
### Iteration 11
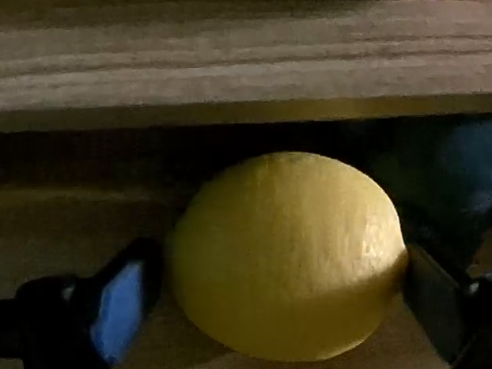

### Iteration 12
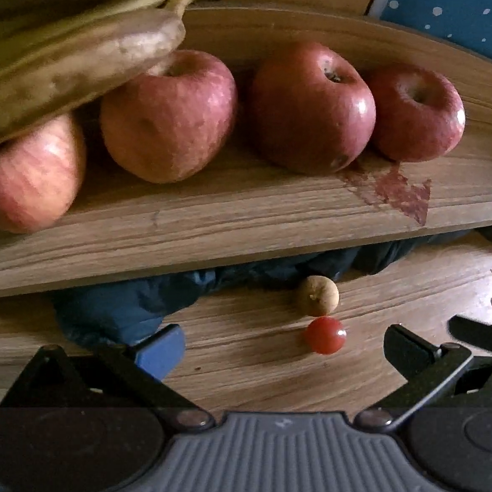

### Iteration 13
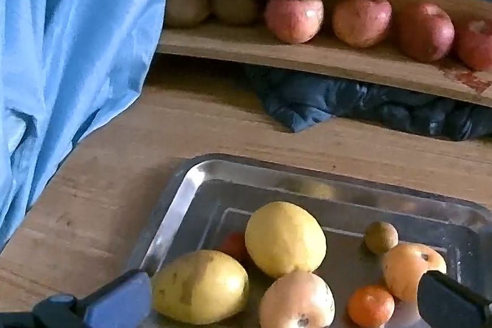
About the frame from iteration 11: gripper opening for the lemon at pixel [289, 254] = 5.4 cm
